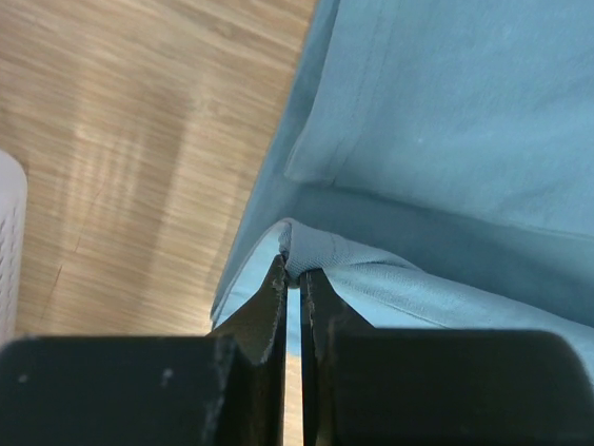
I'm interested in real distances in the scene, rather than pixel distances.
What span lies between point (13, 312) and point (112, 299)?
0.054 metres

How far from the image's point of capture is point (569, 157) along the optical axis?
0.624 feet

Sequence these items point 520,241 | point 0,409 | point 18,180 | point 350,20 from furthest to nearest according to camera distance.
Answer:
1. point 520,241
2. point 18,180
3. point 350,20
4. point 0,409

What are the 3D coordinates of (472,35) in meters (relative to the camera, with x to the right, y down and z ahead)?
(0.072, -0.077, 0.165)

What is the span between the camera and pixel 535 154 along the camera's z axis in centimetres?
19.1

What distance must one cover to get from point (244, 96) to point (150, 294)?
130 millimetres

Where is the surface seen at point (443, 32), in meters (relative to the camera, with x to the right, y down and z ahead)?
(0.060, -0.078, 0.165)

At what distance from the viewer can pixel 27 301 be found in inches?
9.89

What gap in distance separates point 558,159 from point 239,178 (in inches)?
6.04

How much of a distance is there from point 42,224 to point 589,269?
0.298m

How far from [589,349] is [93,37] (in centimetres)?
29.6

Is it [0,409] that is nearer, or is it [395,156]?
[0,409]

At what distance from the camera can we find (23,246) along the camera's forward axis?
0.231 meters

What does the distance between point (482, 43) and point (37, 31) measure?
187mm

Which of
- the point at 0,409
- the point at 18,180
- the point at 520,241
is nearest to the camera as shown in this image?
the point at 0,409

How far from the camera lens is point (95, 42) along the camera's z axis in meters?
0.176

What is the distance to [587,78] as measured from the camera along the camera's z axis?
0.170 metres

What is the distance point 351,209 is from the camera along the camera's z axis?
8.32 inches

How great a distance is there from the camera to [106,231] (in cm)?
22.3

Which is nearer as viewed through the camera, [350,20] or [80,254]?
[350,20]

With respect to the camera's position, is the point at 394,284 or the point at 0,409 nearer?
the point at 0,409

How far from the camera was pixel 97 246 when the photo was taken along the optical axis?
22.8cm

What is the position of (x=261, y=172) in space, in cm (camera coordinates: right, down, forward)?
(-1.7, -2.5, 20.2)
